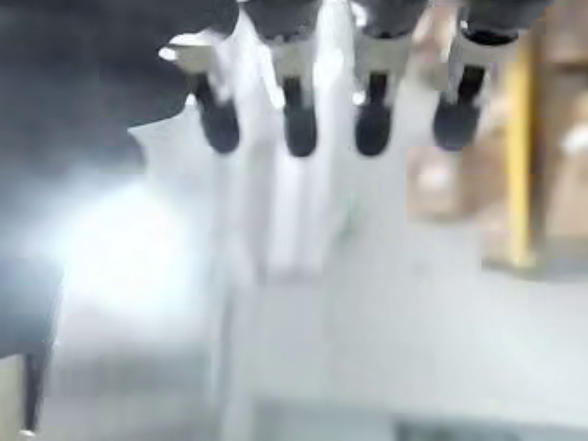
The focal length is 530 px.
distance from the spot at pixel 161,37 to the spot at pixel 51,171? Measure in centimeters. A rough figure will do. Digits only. 2
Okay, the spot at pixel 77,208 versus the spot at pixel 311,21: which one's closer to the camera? spot at pixel 77,208
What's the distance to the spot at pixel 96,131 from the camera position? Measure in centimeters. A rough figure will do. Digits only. 6
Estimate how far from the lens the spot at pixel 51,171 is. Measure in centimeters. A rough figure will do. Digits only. 6
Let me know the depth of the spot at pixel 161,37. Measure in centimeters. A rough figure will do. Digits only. 6
